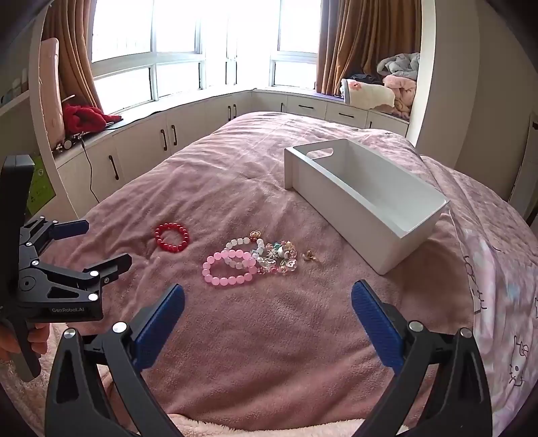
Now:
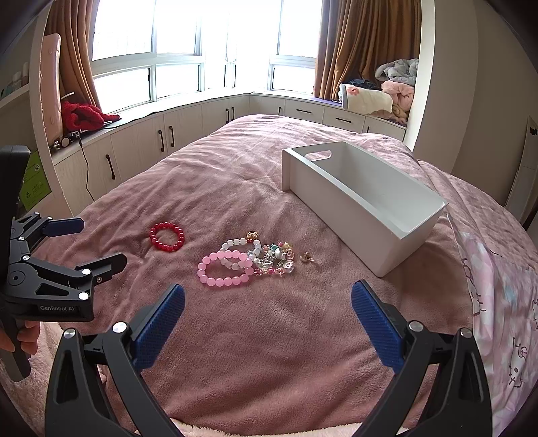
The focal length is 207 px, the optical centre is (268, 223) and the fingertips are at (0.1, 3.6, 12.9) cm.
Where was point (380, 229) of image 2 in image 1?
[381, 228]
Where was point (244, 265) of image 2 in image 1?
[248, 264]
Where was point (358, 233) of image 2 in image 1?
[360, 232]
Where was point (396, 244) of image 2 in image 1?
[396, 243]
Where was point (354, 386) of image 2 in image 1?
[355, 382]
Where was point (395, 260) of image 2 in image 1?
[397, 258]
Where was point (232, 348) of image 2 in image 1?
[236, 345]
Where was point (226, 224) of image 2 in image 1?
[229, 224]
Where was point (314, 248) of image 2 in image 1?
[317, 246]
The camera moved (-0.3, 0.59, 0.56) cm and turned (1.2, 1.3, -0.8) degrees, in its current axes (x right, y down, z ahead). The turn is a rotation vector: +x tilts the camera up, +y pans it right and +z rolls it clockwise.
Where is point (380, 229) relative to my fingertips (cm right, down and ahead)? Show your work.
Same point in image 1: (381, 228)
Lens distortion: too large to triangulate
Depth ≈ 24.0 cm
Right of the camera ≈ 14.5 cm
Down from the camera ≈ 0.8 cm
From the fingertips = (right, down, depth) - fingertips = (14.5, 0.8, 24.0) - (0.1, 3.6, 12.9) = (14.4, -2.8, 11.1) cm
Between the fingers? no
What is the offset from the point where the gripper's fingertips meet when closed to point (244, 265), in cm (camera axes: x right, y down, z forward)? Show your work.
Same point in image 1: (248, 264)
Lens distortion: small
With the camera's turn undone = (248, 264) rotated by (-1.2, -1.3, 0.8) degrees = (243, 268)
Shift in y = 268 - 265 = 3 px, too small to triangulate
Depth ≈ 29.5 cm
Right of the camera = (x - centre x) × depth / focal length = (244 - 268) × 29.5 / 207 = -3.4 cm
Down from the camera = (y - centre y) × depth / focal length = (265 - 223) × 29.5 / 207 = 6.0 cm
From the fingertips = (right, down, depth) - fingertips = (-3.4, 6.0, 29.5) - (0.1, 3.6, 12.9) = (-3.5, 2.4, 16.6) cm
Between the fingers? no
